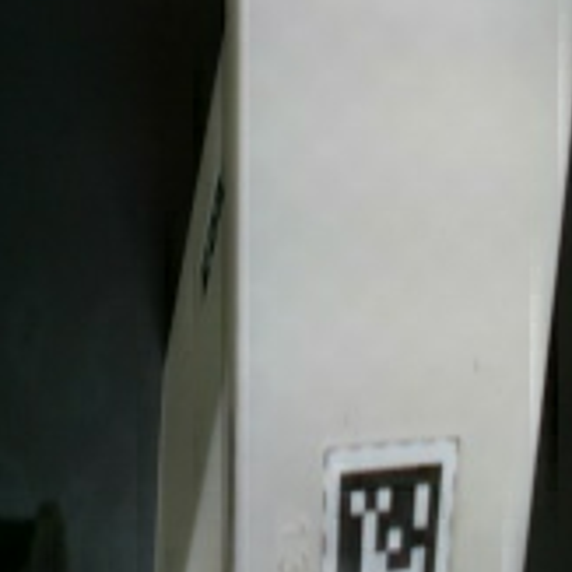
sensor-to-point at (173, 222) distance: 0.26 m
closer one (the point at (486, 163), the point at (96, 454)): the point at (486, 163)
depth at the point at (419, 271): 0.09 m
